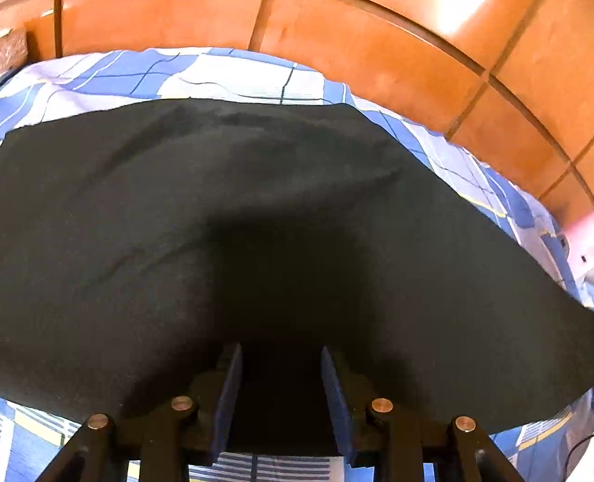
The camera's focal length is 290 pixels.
Judging by depth only, is the surface at [209, 277] nearer to the viewer than the surface at [275, 175]?
yes
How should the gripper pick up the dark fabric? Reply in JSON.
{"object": "dark fabric", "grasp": "pinch a fold or edge", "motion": "lift slowly", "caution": "avoid catching the sheet underneath"}
Using depth, how far is the surface at [102, 452] from the surface at [209, 277]?
I get 10 cm.
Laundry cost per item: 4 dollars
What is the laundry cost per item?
4 dollars
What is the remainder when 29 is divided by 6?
The remainder is 5.
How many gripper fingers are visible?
Two fingers
The surface at [102, 452] or the spot at [190, 239], which one's closer?
The surface at [102, 452] is closer.
what depth is the surface at [217, 420] at
The surface at [217, 420] sits about 7 cm away.
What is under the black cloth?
A blue and white checked sheet
